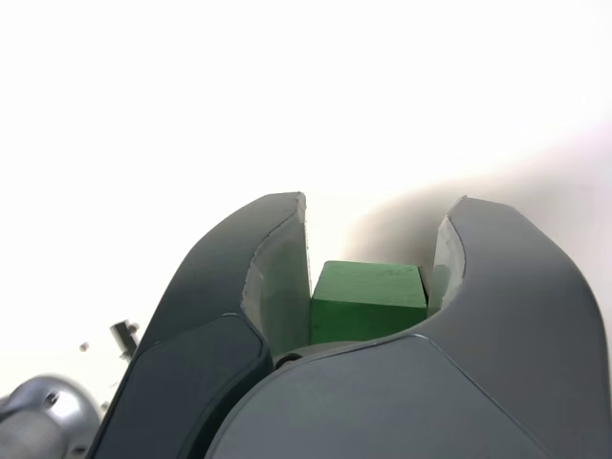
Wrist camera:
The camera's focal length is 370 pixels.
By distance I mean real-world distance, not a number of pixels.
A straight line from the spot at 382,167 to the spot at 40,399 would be 398 mm long.
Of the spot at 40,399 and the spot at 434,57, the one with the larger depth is the spot at 40,399.
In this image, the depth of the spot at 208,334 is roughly 71 mm.
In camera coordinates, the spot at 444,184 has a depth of 275 mm.
